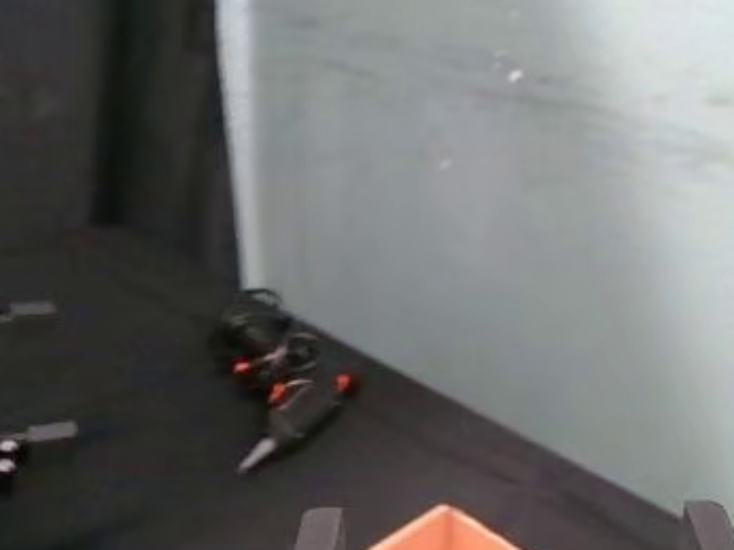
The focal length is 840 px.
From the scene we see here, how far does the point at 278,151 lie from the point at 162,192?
0.537ft

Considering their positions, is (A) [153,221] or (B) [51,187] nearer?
(B) [51,187]

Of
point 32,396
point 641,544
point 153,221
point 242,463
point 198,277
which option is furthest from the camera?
point 153,221

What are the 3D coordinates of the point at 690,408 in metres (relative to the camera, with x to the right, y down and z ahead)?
(0.297, 0.123, 0.746)

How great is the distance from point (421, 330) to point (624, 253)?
305 millimetres

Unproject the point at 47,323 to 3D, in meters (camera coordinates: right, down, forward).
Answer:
(-0.241, 0.036, 0.662)

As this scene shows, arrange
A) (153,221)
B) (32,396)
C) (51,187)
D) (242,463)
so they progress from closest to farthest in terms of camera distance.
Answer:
(242,463)
(32,396)
(51,187)
(153,221)

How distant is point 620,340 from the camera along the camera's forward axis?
785mm

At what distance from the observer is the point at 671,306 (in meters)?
0.74

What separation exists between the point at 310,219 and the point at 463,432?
23.72 inches

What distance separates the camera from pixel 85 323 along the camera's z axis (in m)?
0.66

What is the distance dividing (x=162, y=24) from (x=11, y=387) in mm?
565

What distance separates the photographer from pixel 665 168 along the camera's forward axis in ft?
2.32

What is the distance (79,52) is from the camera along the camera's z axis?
0.92 meters

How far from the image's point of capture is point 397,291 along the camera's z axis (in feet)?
3.32

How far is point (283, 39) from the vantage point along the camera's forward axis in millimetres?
1060

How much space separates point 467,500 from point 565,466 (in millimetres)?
69

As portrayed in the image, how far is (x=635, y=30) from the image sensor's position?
697mm

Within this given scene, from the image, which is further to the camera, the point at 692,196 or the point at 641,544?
the point at 692,196

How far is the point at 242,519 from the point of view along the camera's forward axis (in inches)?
18.34

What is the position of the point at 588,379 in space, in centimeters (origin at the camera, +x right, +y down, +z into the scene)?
(22.3, 10.4, 82.6)

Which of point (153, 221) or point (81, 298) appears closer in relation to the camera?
point (81, 298)

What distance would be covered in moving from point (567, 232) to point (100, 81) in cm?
53.6
